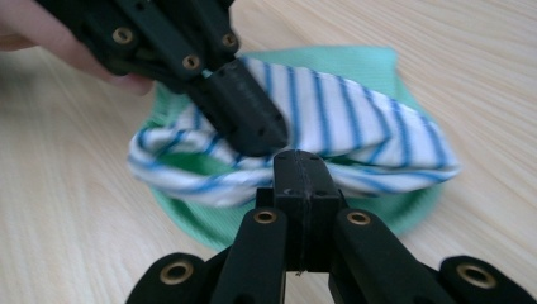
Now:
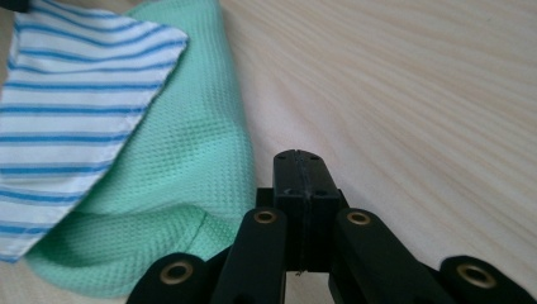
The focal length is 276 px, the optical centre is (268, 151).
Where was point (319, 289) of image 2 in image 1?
hidden
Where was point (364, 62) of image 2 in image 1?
[469, 85]
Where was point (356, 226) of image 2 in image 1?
on the gripper
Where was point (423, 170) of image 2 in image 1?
out of view
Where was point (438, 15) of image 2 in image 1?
out of view
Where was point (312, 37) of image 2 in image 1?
[415, 60]
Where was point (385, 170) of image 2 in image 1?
[505, 182]
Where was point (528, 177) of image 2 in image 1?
out of view
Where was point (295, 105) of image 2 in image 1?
hidden
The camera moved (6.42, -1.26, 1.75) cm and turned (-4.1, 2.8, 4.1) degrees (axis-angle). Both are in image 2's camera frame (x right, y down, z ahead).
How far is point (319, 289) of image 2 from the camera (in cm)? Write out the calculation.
Same point in image 1: hidden, so can't triangulate
Depth by eye ≈ 11.4 cm
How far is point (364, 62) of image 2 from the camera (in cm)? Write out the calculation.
Same point in image 1: (469, 85)
Lens distortion: small
Without the rotation = (469, 85) rotated by (4.1, -2.8, -4.1) degrees = (447, 53)
Parallax in x = 447 - 364 = 83 px
Pixels from centre = 447 - 268 = 179 px
Depth = (focal length * move right - pixels from centre * move ahead) / parallax = (276 * 6.42 - 179 * 1.75) / 83 = (1771.92 - 313.25) / 83 = 1458.67 / 83 = 17.6 cm
